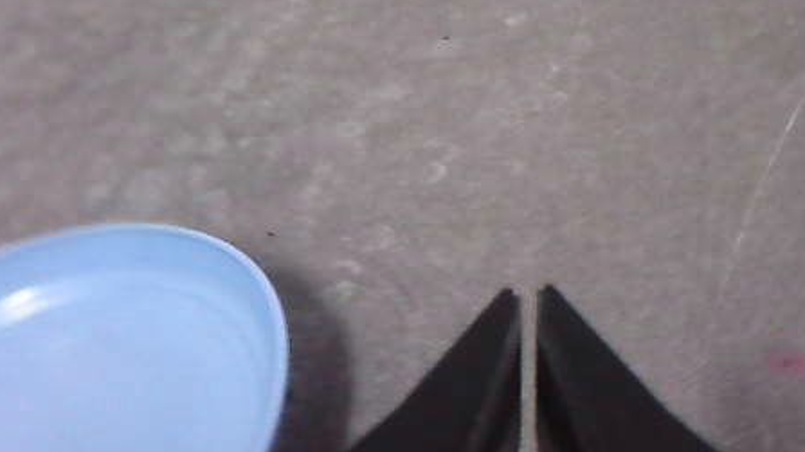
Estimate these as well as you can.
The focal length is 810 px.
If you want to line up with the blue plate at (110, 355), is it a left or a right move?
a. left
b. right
a
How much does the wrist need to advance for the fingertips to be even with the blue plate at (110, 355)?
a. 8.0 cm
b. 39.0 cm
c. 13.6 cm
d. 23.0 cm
c
